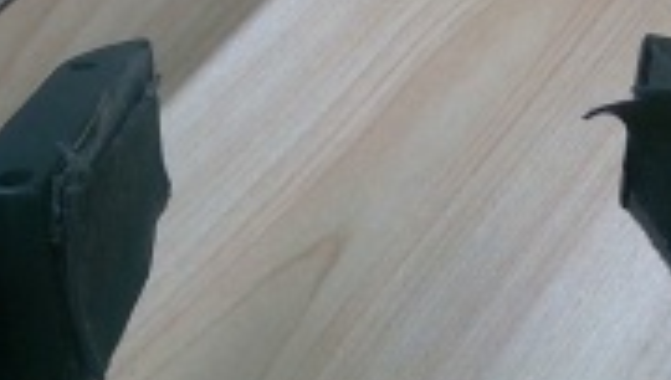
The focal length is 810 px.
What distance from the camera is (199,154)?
0.18 m

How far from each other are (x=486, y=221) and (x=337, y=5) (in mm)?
63

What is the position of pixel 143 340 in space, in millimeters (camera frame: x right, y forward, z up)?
(-39, 170, -31)

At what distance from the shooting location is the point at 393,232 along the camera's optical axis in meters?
0.18

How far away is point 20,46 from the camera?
0.18 m

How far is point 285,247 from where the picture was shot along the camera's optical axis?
179 millimetres

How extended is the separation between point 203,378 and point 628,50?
0.419 feet

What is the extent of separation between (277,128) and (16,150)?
108 mm

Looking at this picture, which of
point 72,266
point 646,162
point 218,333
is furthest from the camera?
point 218,333

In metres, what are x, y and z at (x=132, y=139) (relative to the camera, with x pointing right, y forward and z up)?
(-0.024, 0.094, 0.006)

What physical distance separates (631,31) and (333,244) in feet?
0.31

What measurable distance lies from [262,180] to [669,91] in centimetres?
10.3

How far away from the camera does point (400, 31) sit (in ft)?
0.64

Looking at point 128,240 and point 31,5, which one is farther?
point 31,5

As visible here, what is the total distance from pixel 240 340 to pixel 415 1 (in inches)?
3.58

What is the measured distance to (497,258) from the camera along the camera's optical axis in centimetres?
18.2

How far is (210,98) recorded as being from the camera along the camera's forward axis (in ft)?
0.61

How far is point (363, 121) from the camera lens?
188 millimetres

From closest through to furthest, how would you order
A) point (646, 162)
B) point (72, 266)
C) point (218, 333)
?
point (72, 266), point (646, 162), point (218, 333)

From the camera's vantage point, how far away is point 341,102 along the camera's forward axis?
0.19m

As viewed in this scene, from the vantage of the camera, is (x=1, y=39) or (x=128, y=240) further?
(x=1, y=39)

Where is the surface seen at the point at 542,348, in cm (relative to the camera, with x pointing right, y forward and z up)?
(4.5, 17.8, -3.4)

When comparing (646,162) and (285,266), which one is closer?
(646,162)
